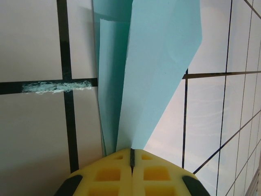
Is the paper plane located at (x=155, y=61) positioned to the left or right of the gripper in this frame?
right
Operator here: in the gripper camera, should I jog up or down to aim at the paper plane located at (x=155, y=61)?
up
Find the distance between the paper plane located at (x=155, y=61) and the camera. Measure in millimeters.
95 mm
